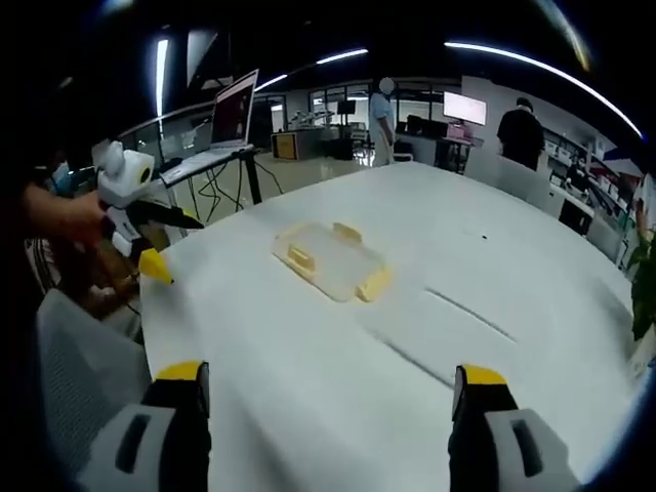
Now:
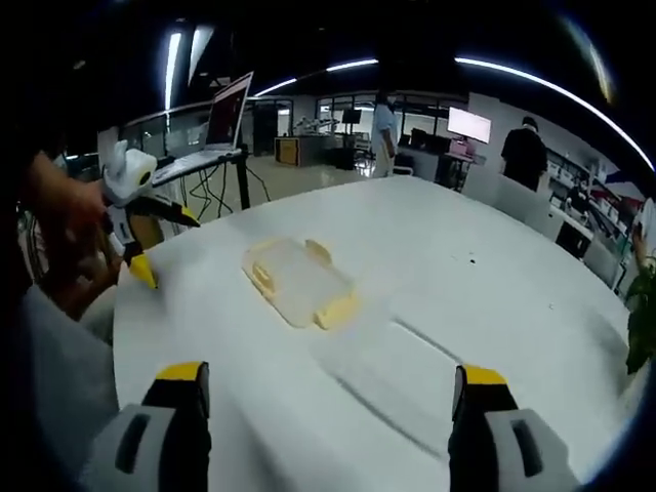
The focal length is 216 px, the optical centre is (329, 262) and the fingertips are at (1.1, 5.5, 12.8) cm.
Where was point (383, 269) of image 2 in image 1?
[407, 246]
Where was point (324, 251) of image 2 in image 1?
[354, 232]
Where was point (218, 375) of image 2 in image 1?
[260, 358]
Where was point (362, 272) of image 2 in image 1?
[389, 249]
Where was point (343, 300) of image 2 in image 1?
[378, 274]
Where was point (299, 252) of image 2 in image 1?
[328, 235]
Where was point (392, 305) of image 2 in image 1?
[421, 277]
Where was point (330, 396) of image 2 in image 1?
[379, 360]
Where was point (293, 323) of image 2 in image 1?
[336, 298]
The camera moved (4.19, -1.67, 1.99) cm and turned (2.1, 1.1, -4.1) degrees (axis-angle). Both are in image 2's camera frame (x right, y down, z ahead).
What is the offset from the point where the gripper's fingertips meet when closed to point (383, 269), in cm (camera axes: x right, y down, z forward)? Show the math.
Match in image 1: (407, 246)
Lens distortion: too large to triangulate
Estimated depth ~ 33.9 cm
Right of the camera ~ 8.7 cm
Down from the camera ~ 1.0 cm
From the fingertips = (right, down, depth) - fingertips = (8.7, 1.0, 33.9) - (1.1, 5.5, 12.8) = (7.6, -4.5, 21.1) cm
Would closing now pinch that exact spot? no
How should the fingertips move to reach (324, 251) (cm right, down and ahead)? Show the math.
Match in image 1: (354, 232)
Lens distortion: small
With the camera's turn undone = (354, 232) rotated by (-2.1, -1.1, 4.1) degrees = (351, 242)
Parallax in x = 351 - 324 = 27 px
Pixels from centre = 351 - 329 = 22 px
Depth = (focal length * move right - pixels from centre * move ahead) / parallax = (216 * 4.19 - 22 * 1.99) / 27 = (905.04 - 43.78) / 27 = 861.26 / 27 = 31.9 cm
Right of the camera = (x - centre x) * depth / focal length = (324 - 329) * 31.9 / 216 = -0.7 cm
Down from the camera = (y - centre y) * depth / focal length = (251 - 262) * 31.9 / 216 = -1.6 cm
From the fingertips = (right, down, depth) - fingertips = (-0.7, -1.6, 31.9) - (1.1, 5.5, 12.8) = (-1.8, -7.1, 19.1) cm
Would closing now pinch that exact spot? no
